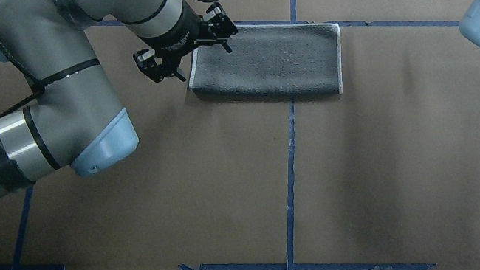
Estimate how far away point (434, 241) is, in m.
0.770
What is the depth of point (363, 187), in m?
0.798
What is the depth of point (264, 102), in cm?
84.9
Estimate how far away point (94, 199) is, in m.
0.790
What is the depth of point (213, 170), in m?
0.806
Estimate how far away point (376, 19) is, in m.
0.898
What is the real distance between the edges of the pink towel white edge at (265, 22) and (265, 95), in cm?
13.4
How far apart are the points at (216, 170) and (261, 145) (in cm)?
7.9
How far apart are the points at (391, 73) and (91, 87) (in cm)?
48.9
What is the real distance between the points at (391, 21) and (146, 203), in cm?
50.2
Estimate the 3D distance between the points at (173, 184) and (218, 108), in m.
0.139
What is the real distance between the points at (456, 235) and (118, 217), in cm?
51.0
